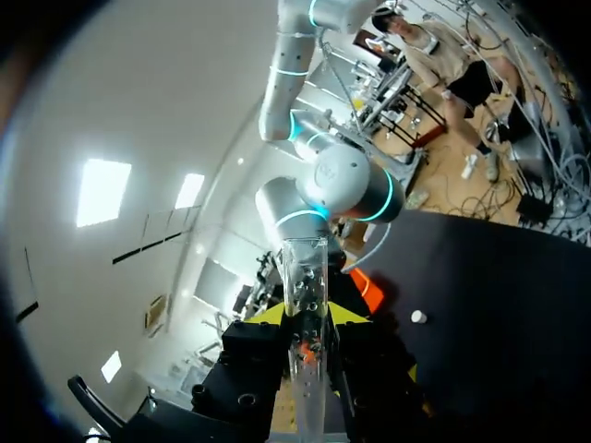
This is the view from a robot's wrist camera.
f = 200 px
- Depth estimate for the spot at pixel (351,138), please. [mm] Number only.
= 2129
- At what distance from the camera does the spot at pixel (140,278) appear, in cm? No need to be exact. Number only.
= 218
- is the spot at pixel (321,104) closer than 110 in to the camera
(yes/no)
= No.
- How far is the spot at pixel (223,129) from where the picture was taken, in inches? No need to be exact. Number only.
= 106
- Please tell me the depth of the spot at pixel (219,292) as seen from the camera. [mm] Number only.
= 5508
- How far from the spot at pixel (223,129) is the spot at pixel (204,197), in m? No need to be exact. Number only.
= 1.42
